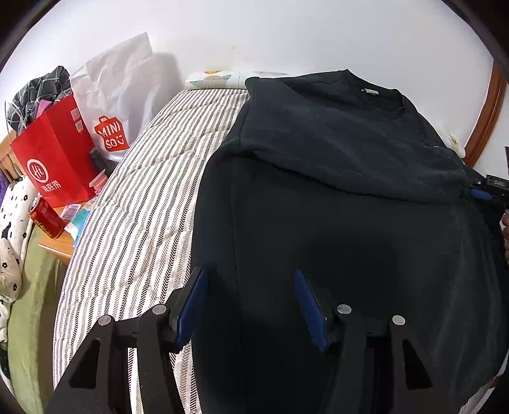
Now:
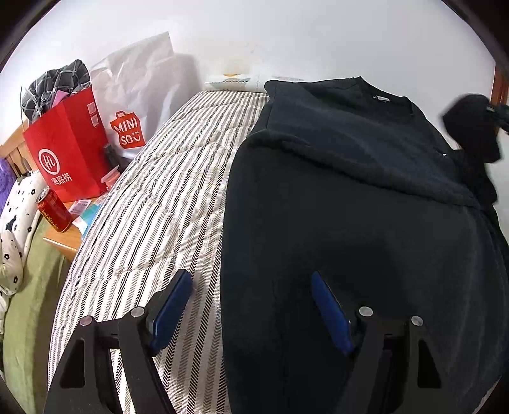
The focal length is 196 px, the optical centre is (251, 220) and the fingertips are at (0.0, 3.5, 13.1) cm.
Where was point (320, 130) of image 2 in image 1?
[298, 134]
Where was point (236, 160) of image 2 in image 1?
[205, 174]
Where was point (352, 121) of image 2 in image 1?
[335, 121]
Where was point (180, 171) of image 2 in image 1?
[155, 184]
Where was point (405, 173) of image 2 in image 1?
[389, 177]
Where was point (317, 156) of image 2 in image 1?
[292, 165]
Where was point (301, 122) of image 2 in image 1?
[278, 126]
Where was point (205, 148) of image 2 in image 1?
[180, 158]
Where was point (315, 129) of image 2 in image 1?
[293, 134]
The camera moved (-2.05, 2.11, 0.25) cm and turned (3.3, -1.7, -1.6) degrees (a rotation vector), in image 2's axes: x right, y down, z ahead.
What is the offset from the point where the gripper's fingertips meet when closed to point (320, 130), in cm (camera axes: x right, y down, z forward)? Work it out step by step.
Same point in image 1: (298, 134)
Lens distortion: too large to triangulate
Estimated depth ≈ 19.1 cm
Right of the camera ≈ 7.7 cm
Down from the camera ≈ -10.0 cm
From the fingertips = (right, down, depth) - fingertips = (7.7, -10.0, 19.1) - (0.0, 3.5, 13.1) = (7.7, -13.5, 6.0) cm
Between the fingers? no
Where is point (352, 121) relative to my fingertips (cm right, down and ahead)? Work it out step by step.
Same point in image 1: (335, 121)
Lens distortion: too large to triangulate
Estimated depth ≈ 22.7 cm
Right of the camera ≈ 14.4 cm
Down from the camera ≈ -14.2 cm
From the fingertips = (right, down, depth) - fingertips = (14.4, -14.2, 22.7) - (0.0, 3.5, 13.1) = (14.4, -17.7, 9.6) cm
Between the fingers? no
